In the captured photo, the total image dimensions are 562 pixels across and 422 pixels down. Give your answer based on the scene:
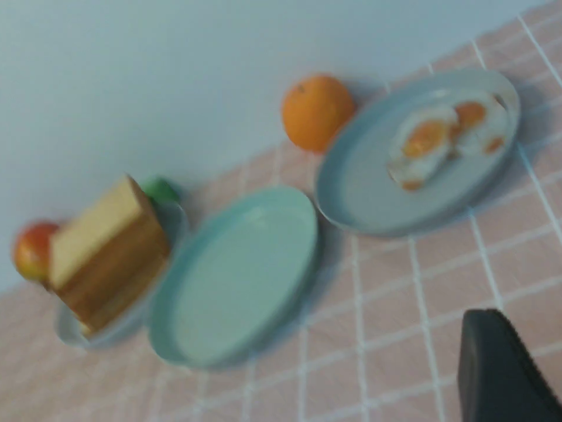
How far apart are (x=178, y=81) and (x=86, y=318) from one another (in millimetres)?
268

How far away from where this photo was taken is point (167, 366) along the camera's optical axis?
47.2 centimetres

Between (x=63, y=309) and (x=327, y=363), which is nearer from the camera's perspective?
(x=327, y=363)

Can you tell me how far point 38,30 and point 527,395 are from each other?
599 mm

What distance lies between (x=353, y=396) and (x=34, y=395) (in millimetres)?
397

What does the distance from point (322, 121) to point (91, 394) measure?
34.3cm

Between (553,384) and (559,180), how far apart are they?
148 mm

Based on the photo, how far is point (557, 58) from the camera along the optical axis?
1.433ft

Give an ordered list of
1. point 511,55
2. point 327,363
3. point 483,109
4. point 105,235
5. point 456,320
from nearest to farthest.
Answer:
1. point 456,320
2. point 327,363
3. point 483,109
4. point 511,55
5. point 105,235

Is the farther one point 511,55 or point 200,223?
point 200,223

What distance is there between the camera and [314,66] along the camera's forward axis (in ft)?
1.877

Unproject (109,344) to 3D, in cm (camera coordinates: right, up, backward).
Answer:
(-17.4, -13.6, -55.7)

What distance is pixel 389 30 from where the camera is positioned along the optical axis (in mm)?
539

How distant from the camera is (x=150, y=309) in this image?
514 millimetres

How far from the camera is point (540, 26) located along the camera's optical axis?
19.02 inches

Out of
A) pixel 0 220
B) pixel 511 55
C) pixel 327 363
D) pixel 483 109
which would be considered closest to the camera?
pixel 327 363

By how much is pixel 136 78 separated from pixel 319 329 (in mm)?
360

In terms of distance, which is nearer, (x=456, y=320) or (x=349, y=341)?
(x=456, y=320)

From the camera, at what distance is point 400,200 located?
430mm

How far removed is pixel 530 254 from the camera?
1.055ft

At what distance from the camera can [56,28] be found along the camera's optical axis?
562mm

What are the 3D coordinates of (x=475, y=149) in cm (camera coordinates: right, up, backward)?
(15.4, 4.9, -41.2)

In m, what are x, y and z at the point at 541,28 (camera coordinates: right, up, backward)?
(0.242, 0.170, -0.481)
